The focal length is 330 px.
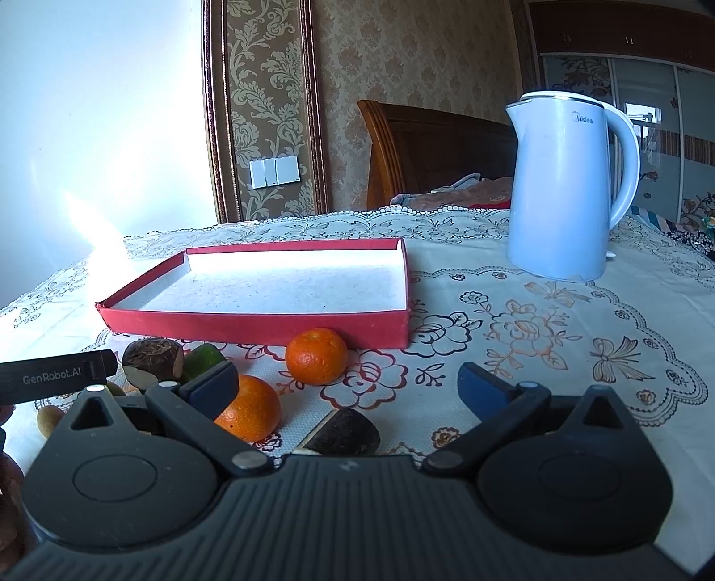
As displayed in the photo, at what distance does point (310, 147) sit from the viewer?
108.9 centimetres

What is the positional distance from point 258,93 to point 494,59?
1.904 m

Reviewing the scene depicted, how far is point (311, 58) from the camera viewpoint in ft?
3.214

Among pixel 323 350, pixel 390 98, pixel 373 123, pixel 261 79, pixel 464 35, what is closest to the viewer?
pixel 323 350

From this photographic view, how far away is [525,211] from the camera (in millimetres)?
369

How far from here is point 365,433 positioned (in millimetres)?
150

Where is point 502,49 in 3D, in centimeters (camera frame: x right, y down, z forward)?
(119.1, -178.8, 188.7)

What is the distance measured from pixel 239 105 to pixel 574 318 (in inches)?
39.73

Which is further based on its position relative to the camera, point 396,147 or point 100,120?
point 396,147

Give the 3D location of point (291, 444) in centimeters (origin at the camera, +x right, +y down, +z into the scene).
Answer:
(-3.3, 9.4, 17.7)

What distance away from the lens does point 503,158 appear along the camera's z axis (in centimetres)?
192.5

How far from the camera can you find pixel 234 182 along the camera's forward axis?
950 mm

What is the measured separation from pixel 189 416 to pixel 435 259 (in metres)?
0.395

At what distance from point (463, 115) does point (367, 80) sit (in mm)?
790

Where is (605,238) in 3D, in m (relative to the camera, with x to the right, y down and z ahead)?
(0.333, -0.057, 0.332)

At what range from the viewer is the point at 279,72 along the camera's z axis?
0.929 metres

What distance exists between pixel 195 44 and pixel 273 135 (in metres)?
0.416

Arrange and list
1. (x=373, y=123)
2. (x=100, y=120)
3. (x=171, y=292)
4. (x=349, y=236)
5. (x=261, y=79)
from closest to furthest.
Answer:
1. (x=171, y=292)
2. (x=349, y=236)
3. (x=100, y=120)
4. (x=261, y=79)
5. (x=373, y=123)

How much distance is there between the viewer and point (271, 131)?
38.54 inches

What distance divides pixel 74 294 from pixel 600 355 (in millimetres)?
693

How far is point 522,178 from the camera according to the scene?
36.7cm

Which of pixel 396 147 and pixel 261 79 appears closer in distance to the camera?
pixel 261 79

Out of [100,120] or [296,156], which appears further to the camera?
[296,156]
